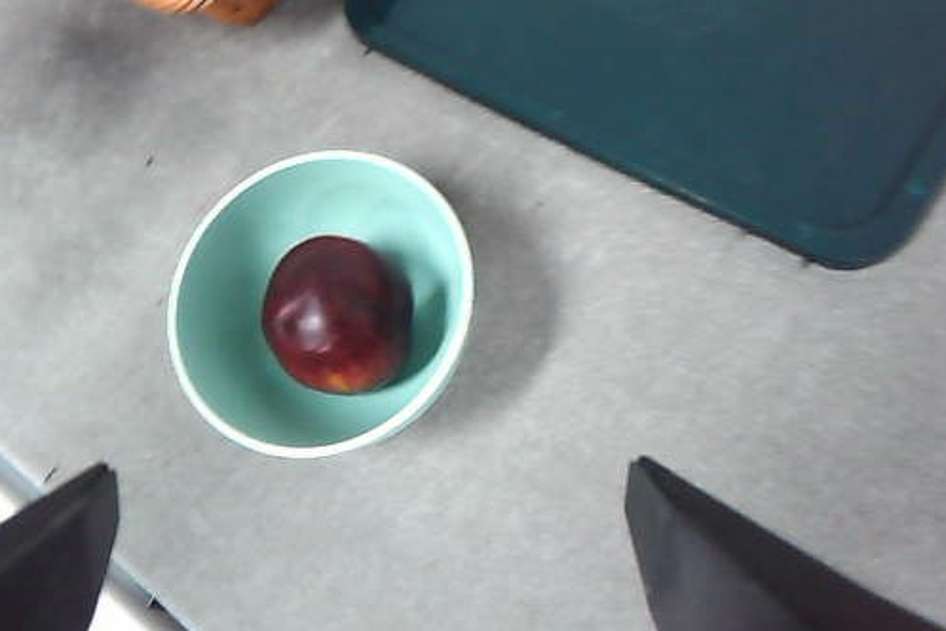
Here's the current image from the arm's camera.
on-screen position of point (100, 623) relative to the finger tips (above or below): below
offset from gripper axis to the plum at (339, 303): left by 1.3 centimetres, down by 5.0 centimetres
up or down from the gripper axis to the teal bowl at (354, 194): down
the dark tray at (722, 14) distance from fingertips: 31.3 centimetres
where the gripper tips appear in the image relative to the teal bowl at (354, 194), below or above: below
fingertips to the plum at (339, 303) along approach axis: 18.8 centimetres
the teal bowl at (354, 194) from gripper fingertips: 23.7 centimetres
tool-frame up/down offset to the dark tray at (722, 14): up by 4.6 centimetres
